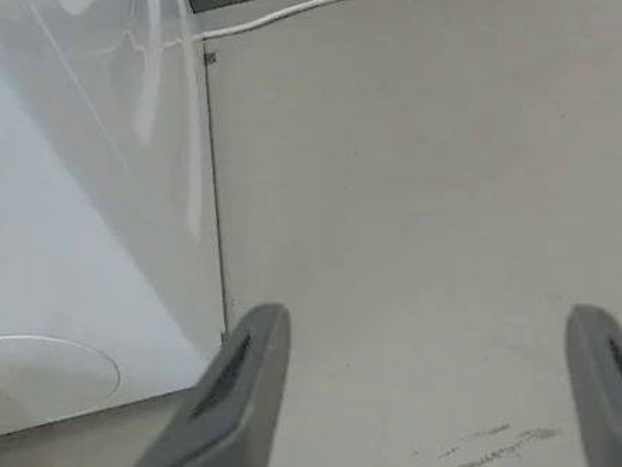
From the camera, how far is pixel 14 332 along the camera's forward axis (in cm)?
43.0

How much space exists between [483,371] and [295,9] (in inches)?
20.75

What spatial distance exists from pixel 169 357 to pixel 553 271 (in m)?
0.308

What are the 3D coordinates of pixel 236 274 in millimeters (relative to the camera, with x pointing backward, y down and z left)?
(-619, 36, 64)

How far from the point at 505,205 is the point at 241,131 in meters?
0.286

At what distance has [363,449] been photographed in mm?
490

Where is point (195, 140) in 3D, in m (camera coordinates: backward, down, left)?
(-0.657, -0.084, 0.103)

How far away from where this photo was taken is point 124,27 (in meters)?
0.502

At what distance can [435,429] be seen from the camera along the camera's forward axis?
48.8cm

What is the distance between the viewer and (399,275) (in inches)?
22.80

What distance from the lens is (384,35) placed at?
78.5 cm

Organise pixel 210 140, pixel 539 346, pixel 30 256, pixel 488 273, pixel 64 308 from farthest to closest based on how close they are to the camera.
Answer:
pixel 210 140 → pixel 488 273 → pixel 539 346 → pixel 64 308 → pixel 30 256

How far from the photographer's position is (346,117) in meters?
0.714

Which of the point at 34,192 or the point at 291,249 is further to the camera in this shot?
the point at 291,249

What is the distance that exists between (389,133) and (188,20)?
0.907 ft

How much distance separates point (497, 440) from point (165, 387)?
0.790 feet

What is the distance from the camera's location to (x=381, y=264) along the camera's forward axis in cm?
59.1

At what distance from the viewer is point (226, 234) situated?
2.135 feet

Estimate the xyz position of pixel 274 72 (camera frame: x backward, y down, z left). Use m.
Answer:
(-0.785, -0.176, 0.037)

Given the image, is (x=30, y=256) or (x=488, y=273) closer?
(x=30, y=256)

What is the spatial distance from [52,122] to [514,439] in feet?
1.156

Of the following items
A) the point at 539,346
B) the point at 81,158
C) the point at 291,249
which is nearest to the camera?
the point at 81,158
